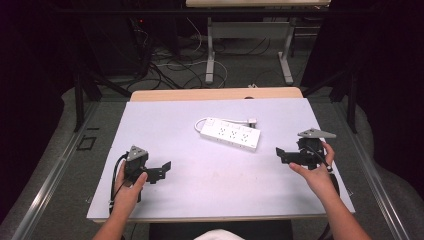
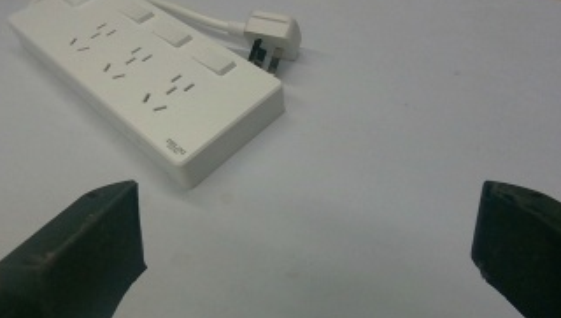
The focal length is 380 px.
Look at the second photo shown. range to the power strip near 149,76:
245 millimetres
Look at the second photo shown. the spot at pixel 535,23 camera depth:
305 millimetres
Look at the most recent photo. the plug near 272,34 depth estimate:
257 millimetres
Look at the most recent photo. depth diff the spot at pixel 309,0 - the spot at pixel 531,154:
100 millimetres
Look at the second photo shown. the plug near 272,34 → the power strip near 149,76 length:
85 millimetres
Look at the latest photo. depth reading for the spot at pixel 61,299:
64 millimetres
